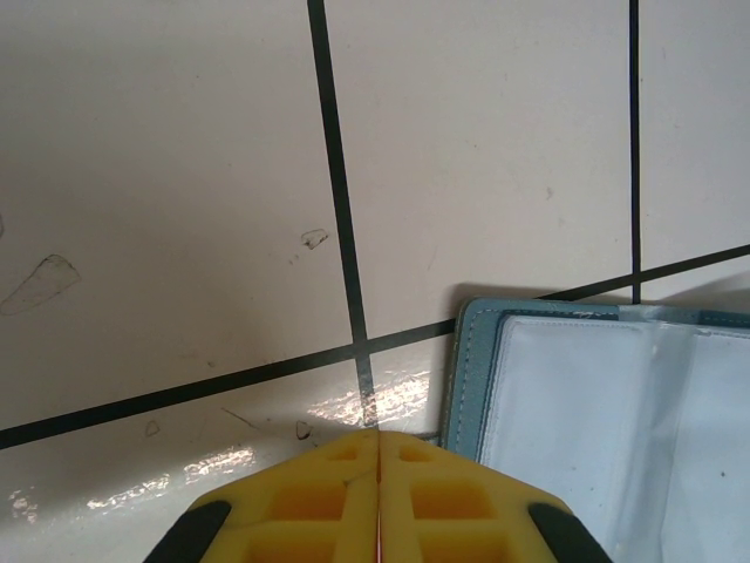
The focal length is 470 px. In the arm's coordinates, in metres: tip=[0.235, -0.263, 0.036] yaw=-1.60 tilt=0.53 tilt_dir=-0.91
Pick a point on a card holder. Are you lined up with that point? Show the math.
Card holder: pixel (586, 433)
Going straight down, the gripper lands at: (333, 403)
Offset right in the picture ~ 0.082 m
Offset up in the picture ~ -0.021 m
Picture right, in the arm's axes = (cos(yaw), sin(yaw)) = (cos(-1.60), sin(-1.60)) = (-0.029, -1.000)
Picture up, in the arm's axes = (-sin(yaw), cos(yaw)) = (1.000, -0.029)
Move = offset right * picture right + offset up * picture up = 0.082 * (-0.029, -1.000) + (-0.021) * (1.000, -0.029) = (-0.023, -0.081) m
New position = tip + move = (0.235, -0.263) + (-0.023, -0.081) = (0.212, -0.344) m
Length of the move = sqrt((-0.023)**2 + (-0.081)**2) = 0.084 m
Lined up (within 0.02 m)? 0.084 >= 0.02, so no
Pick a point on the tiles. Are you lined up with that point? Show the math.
Tiles: pixel (176, 176)
Going straight down, the gripper lands at: (333, 403)
Offset right in the picture ~ -0.035 m
Offset up in the picture ~ 0.057 m
Picture right, in the arm's axes = (cos(yaw), sin(yaw)) = (cos(-1.60), sin(-1.60)) = (-0.029, -1.000)
Picture up, in the arm's axes = (-sin(yaw), cos(yaw)) = (1.000, -0.029)
Move = offset right * picture right + offset up * picture up = -0.035 * (-0.029, -1.000) + 0.057 * (1.000, -0.029) = (0.058, 0.033) m
New position = tip + move = (0.235, -0.263) + (0.058, 0.033) = (0.293, -0.230) m
Length of the move = sqrt(0.058**2 + 0.033**2) = 0.067 m
Lined up (within 0.02 m)? 0.067 >= 0.02, so no
